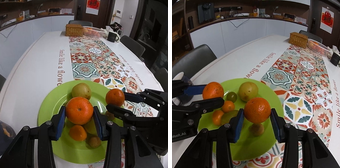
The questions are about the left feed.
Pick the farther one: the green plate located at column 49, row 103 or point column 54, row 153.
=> green plate located at column 49, row 103
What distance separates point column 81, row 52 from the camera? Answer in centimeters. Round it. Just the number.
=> 41
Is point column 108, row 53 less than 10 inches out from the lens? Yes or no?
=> No.
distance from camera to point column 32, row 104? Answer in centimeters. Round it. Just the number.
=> 18
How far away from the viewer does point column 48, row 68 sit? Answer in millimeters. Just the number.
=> 289
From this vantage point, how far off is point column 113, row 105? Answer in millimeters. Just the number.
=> 130
